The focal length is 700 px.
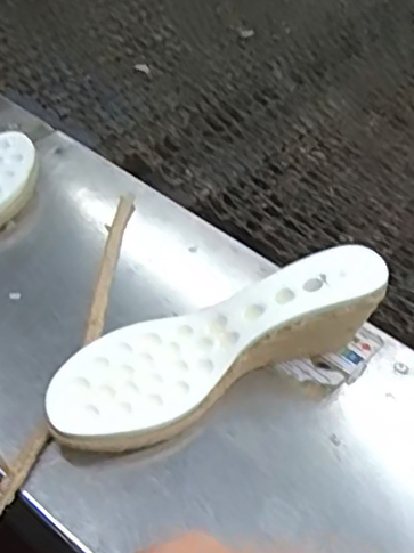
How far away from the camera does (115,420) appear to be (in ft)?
1.343

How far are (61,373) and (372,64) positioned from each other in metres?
0.589

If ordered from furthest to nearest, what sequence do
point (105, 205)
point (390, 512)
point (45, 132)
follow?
point (45, 132) → point (105, 205) → point (390, 512)

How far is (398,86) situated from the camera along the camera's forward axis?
0.816m

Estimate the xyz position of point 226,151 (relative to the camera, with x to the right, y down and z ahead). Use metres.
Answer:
(0.019, -0.122, 0.704)

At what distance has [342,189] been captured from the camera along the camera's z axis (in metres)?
0.678

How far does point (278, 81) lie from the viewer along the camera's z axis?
803mm

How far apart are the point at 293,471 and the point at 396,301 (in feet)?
0.663

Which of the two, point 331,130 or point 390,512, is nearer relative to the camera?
point 390,512

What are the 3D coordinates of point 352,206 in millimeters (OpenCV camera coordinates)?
(136, -64, 659)

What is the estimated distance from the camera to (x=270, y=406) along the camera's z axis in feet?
1.475

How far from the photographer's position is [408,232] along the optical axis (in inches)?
25.25

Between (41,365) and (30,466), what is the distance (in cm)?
7.7

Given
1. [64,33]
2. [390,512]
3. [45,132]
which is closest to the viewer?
[390,512]

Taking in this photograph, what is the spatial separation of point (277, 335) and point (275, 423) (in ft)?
0.185

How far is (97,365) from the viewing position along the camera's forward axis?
1.437ft

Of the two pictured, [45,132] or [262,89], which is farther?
[262,89]

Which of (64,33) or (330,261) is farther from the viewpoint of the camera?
(64,33)

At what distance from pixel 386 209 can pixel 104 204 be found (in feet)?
0.867

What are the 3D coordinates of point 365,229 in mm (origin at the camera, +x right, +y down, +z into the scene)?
(144, -41, 637)

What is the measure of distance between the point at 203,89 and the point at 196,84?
0.013 m

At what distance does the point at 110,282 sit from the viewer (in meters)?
0.521

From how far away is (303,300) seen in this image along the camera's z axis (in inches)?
17.81
